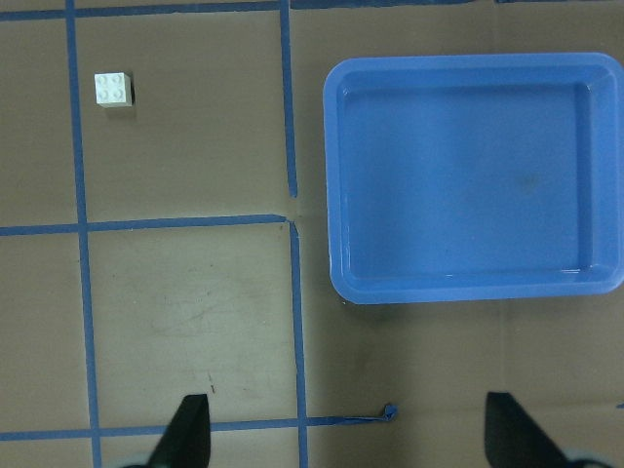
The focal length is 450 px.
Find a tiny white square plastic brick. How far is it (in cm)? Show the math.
Location: (113, 93)
Opposite edges: (95, 91), (130, 88)
Size in pixels = sqrt((130 - 95)**2 + (91 - 88)**2) = 35 px
True size ~ 3.7 cm
Depth = focal length * true size / size in pixels = 450 * 3.7 / 35 = 47.6 cm
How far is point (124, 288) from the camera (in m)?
0.522
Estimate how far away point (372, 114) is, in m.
0.518
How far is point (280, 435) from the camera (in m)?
0.531
